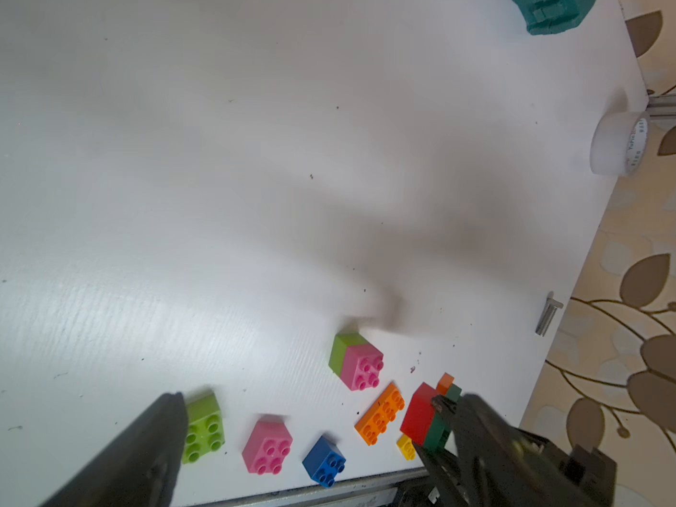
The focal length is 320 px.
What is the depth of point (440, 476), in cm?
23.4
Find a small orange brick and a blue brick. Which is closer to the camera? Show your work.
Small orange brick: pixel (381, 414), depth ≈ 36.7 cm
Blue brick: pixel (323, 462), depth ≈ 32.0 cm
Comparison: 32.0 < 36.7
Closer to the camera: blue brick
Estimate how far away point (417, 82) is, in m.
0.299
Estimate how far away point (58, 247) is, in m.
0.184
